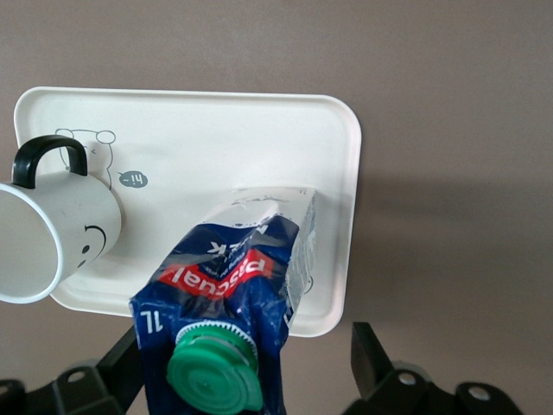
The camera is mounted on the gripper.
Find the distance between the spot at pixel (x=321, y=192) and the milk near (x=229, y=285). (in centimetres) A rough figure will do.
Straight line: 18 cm.

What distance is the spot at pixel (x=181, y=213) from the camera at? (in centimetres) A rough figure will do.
Roughly 31 cm from the viewpoint.

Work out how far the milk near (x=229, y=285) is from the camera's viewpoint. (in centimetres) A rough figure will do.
Approximately 12 cm.

